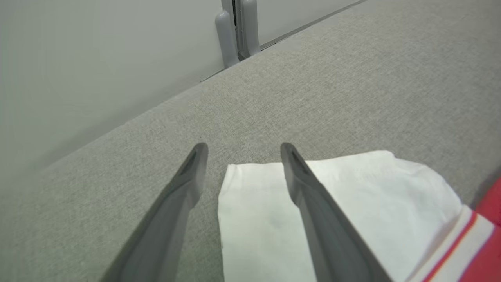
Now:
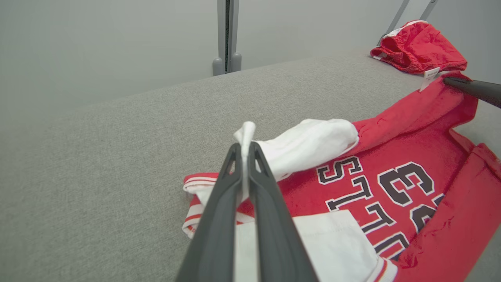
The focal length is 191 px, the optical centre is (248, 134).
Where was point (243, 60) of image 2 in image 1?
[260, 8]
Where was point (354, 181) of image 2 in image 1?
out of view
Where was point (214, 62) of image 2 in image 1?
[217, 18]
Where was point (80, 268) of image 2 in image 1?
out of view
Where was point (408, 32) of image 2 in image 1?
out of view
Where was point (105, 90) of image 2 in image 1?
[75, 98]
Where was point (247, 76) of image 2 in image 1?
[300, 67]
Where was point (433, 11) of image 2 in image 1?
out of view
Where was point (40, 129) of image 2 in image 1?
out of view
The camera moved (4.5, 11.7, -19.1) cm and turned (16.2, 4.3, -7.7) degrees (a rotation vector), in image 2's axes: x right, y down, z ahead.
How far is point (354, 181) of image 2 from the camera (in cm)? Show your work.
Same point in image 1: out of view, so can't triangulate
Depth by eye ≈ 22.7 cm
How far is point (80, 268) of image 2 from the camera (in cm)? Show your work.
Same point in image 1: out of view, so can't triangulate
Depth by eye ≈ 15.5 cm
